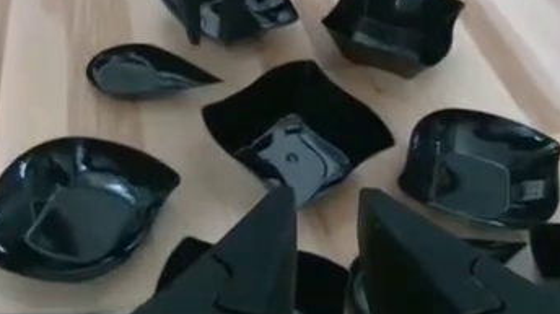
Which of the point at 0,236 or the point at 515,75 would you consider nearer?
the point at 0,236

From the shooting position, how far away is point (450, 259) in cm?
7.4

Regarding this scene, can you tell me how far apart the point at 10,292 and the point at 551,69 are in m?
0.385

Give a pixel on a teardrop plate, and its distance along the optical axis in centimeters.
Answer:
[155, 69], 36.2 centimeters

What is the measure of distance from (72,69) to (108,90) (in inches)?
1.45

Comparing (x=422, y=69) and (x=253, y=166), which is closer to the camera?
(x=253, y=166)

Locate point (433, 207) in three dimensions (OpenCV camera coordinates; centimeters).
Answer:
(8.8, 2.8, 30.4)

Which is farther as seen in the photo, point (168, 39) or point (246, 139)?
point (168, 39)

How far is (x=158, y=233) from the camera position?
0.971ft

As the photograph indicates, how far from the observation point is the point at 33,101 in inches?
13.57

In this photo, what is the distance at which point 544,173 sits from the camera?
0.317 m

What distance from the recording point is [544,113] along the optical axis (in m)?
0.364

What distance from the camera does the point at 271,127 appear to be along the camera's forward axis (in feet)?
1.084

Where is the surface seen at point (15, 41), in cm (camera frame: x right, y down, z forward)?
(-19.3, -8.4, 37.8)

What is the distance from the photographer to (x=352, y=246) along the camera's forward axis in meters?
0.298

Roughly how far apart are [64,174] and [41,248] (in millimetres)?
42

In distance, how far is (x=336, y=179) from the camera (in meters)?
0.307

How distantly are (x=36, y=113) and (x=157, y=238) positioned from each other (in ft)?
0.408
